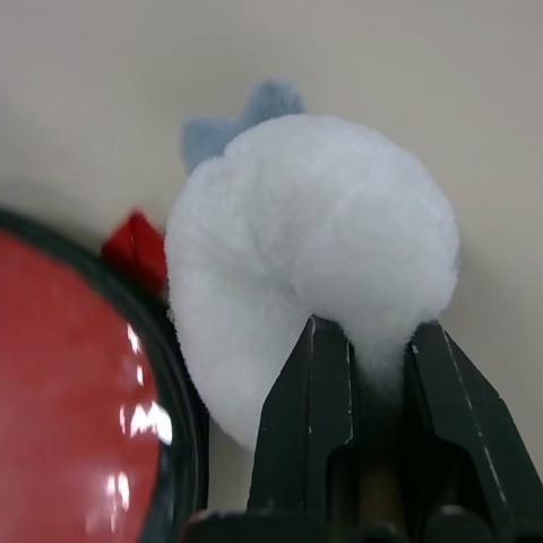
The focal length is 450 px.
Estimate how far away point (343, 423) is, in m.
0.06
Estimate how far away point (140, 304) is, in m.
0.14
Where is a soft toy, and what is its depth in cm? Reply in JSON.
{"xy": [306, 215], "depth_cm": 8.3}
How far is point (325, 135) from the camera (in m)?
0.09
